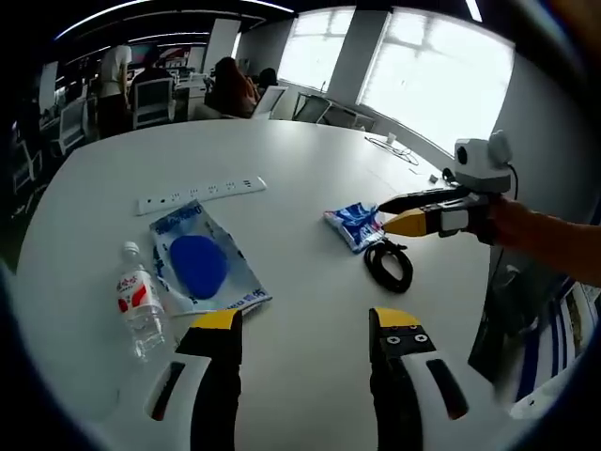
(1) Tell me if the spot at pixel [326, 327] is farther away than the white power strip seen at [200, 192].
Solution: No.
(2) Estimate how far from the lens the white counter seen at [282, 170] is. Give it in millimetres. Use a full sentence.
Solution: The depth of the white counter seen at [282, 170] is 532 millimetres.
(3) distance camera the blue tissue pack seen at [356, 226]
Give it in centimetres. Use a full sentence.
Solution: The z-distance from the camera to the blue tissue pack seen at [356, 226] is 38.8 centimetres.
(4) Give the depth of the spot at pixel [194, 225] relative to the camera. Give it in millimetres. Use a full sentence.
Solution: Measured from the camera, the spot at pixel [194, 225] is 286 millimetres away.
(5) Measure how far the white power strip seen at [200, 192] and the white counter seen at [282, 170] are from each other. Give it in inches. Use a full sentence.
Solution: Measured point to point, the white power strip seen at [200, 192] and the white counter seen at [282, 170] are 9.4 inches apart.
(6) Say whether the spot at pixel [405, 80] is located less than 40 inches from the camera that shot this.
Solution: No.
